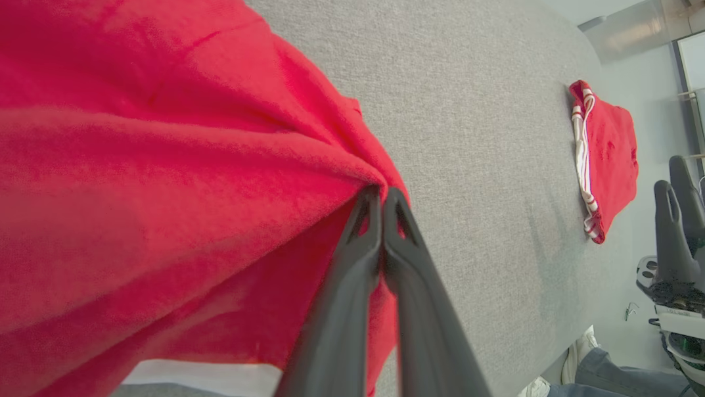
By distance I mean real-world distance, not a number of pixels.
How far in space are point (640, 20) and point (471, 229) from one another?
2.95 m

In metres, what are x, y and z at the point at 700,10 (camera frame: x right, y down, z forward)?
(3.026, -1.630, 2.398)

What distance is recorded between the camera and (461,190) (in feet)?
0.84

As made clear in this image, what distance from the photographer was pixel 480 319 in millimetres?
268

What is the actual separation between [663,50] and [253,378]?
3.63 m

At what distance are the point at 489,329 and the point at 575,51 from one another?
1.427ft

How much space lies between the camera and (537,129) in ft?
1.13

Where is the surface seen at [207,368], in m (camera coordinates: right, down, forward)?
(-0.064, 0.075, 0.145)

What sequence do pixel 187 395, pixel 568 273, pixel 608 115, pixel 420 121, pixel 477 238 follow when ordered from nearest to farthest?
pixel 187 395 → pixel 420 121 → pixel 477 238 → pixel 568 273 → pixel 608 115

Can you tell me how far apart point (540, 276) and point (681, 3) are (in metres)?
3.88

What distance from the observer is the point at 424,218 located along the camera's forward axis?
230mm

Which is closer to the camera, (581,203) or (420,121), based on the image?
(420,121)

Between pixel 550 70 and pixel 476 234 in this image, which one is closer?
pixel 476 234

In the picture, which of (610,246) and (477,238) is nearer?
(477,238)

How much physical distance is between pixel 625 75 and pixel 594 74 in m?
1.87

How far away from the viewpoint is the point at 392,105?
0.22 m

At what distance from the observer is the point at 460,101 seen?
0.27 metres

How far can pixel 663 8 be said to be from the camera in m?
2.47

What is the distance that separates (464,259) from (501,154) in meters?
0.11

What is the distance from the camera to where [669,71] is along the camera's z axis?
2420 mm

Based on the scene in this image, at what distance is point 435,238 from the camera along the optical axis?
0.24m

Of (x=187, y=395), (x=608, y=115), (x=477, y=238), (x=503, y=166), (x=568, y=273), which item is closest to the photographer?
(x=187, y=395)

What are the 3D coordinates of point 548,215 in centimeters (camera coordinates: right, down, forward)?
(21.3, 1.9, 34.1)
